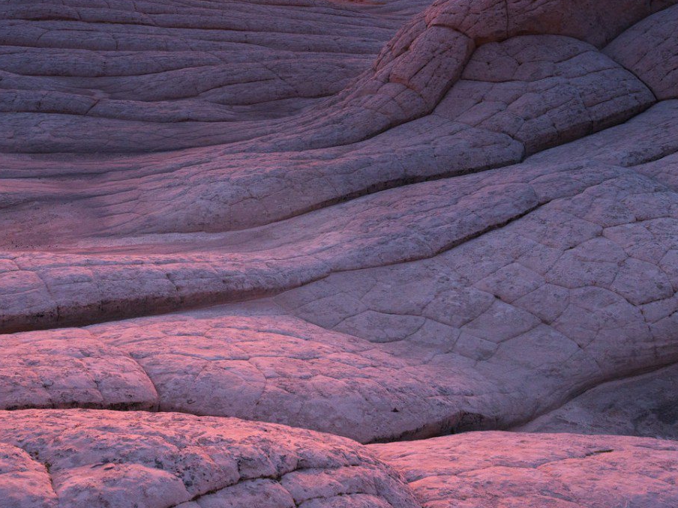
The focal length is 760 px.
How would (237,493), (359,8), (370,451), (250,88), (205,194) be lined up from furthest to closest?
(359,8) → (250,88) → (205,194) → (370,451) → (237,493)

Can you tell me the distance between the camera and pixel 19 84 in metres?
18.7

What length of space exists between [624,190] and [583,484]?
534 centimetres

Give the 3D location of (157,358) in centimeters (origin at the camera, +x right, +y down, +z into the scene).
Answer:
(-151, 87, 625)

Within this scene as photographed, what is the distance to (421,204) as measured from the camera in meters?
10.8

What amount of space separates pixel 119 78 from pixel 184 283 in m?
13.7

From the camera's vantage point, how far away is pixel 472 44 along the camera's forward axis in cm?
1424

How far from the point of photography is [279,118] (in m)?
18.0

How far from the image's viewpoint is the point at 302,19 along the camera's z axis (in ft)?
88.4

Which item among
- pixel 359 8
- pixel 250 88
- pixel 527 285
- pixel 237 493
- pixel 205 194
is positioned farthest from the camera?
pixel 359 8

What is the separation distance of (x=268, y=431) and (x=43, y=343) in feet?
8.49

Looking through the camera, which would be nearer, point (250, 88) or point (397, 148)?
point (397, 148)

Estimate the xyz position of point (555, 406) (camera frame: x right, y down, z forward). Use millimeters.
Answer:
(2048, 1456, 7874)

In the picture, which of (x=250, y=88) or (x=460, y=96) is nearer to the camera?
(x=460, y=96)

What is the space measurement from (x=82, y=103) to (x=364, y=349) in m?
12.8

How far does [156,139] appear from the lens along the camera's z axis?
16.9 m

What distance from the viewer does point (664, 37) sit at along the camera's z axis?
13.2m

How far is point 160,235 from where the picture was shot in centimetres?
1118

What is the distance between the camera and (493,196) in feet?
33.9

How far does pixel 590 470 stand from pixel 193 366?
9.86 feet

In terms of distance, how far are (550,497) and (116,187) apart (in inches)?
413

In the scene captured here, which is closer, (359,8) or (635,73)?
(635,73)

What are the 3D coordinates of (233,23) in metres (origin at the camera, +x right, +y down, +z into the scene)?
(-3.53, -7.73, 24.92)
